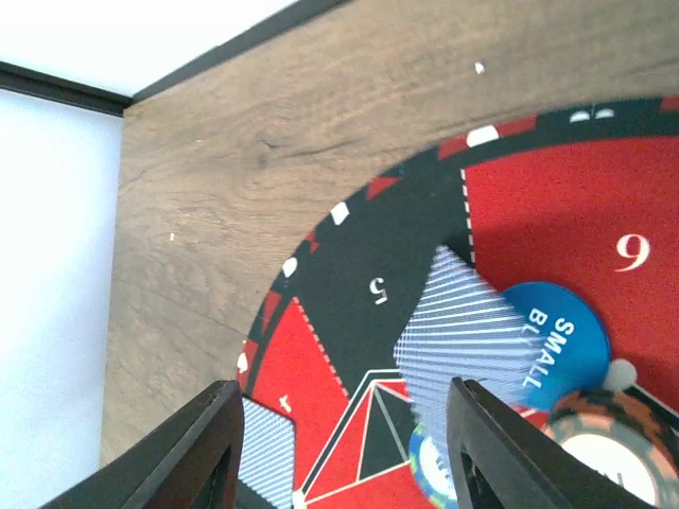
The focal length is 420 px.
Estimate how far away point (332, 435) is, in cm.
24.5
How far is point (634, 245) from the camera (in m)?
0.140
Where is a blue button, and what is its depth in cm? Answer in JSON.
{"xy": [574, 361], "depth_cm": 14.9}
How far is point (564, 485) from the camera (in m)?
0.053
